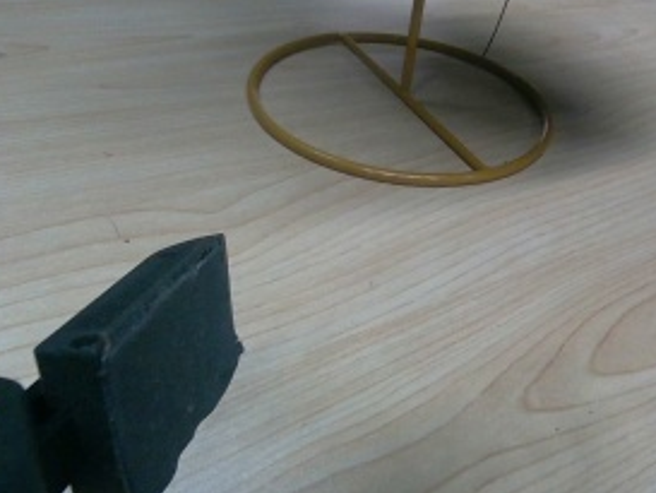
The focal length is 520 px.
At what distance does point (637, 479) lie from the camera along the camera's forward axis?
0.13 m

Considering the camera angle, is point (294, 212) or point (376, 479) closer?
point (376, 479)

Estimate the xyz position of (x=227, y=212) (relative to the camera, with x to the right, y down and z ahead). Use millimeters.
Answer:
(-37, -13, 205)

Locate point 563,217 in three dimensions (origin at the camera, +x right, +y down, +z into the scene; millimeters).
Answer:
(100, -12, 210)

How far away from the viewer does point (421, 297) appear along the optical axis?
0.17m

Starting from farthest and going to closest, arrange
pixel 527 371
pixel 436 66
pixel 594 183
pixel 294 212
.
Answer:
pixel 436 66
pixel 594 183
pixel 294 212
pixel 527 371

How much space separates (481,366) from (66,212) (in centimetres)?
15.5

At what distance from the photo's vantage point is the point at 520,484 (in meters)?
0.13

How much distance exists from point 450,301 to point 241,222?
8.3 centimetres

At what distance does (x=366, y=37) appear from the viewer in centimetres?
33.5

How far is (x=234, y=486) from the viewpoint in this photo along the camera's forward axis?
0.13 m

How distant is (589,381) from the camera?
150 mm

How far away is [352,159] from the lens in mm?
234

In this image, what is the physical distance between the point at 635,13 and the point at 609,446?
449 millimetres

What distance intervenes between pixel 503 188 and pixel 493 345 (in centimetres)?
9.0

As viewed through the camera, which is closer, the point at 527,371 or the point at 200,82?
the point at 527,371

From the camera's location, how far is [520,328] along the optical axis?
0.542 feet

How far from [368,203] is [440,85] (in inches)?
4.93

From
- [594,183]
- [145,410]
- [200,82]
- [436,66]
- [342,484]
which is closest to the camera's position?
[145,410]

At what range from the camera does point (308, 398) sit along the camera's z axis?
0.478 ft

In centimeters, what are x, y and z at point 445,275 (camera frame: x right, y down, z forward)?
(4.2, 1.0, 18.3)

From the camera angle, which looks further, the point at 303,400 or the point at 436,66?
the point at 436,66

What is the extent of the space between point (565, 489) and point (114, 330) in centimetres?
11.6
